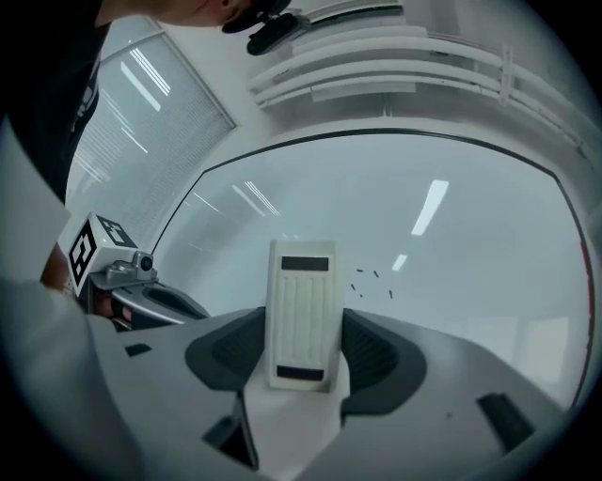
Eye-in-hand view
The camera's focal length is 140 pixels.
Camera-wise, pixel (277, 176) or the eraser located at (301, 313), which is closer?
The eraser located at (301, 313).
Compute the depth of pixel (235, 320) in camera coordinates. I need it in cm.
6.7 cm.
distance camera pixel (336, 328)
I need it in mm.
79 mm.
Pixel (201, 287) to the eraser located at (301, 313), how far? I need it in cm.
21.1 cm.
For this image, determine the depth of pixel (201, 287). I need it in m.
0.205 m.
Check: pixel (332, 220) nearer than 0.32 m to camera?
Yes.
